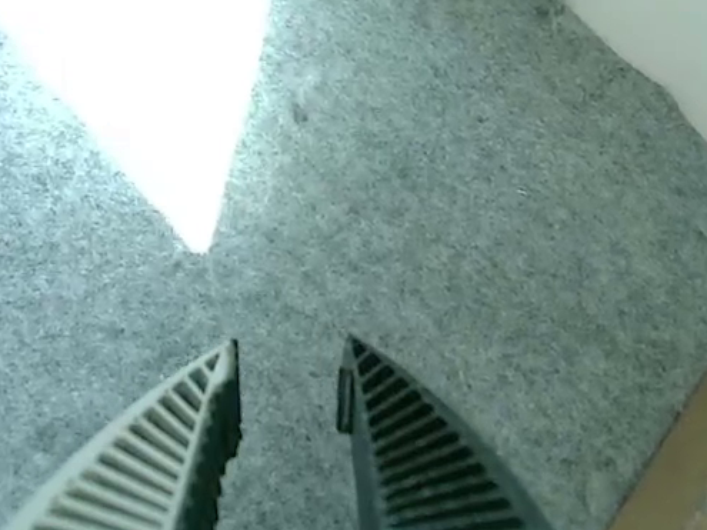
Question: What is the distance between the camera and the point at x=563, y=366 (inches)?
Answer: 12.0 inches

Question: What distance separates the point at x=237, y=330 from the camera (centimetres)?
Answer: 25.3 centimetres

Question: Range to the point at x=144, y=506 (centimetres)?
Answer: 8.8 centimetres

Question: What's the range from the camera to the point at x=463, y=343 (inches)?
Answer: 11.4 inches

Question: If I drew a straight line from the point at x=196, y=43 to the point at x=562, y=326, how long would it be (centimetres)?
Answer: 22.0 centimetres

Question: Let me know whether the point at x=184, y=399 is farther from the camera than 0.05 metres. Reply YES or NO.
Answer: YES

